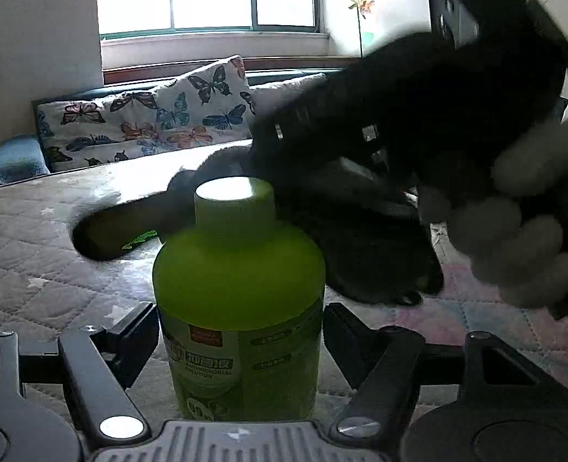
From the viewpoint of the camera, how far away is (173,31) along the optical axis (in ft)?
8.426

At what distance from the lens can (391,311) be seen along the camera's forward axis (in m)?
0.273

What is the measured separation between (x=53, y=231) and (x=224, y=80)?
5.854ft

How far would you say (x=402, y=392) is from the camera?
3.00 inches

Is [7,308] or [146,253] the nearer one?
[7,308]

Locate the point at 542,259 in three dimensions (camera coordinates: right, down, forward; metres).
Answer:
(0.102, 0.012, 0.135)

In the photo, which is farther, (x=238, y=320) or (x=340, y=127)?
(x=340, y=127)

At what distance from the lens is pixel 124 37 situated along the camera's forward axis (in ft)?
7.851

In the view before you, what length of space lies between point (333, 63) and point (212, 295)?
3.016m

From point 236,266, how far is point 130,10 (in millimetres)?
2936

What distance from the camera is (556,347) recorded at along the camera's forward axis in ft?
0.717

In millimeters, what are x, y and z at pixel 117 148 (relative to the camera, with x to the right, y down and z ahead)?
(-748, -373, 1696)

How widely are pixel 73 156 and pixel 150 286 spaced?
1552 millimetres

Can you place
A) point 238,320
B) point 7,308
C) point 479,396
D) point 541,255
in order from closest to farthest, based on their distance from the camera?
1. point 479,396
2. point 238,320
3. point 541,255
4. point 7,308

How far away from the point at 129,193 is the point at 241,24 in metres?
2.806

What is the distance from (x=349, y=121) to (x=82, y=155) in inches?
67.90

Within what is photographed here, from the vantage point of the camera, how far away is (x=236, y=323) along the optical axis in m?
0.106

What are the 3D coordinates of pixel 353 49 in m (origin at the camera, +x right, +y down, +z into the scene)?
(0.570, -1.403, 2.915)

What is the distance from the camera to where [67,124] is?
5.217 ft

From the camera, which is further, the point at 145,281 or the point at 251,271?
the point at 145,281

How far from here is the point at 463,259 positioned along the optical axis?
33.4 centimetres

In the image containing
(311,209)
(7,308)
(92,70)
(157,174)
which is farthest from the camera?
(92,70)

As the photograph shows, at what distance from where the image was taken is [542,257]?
13.5cm
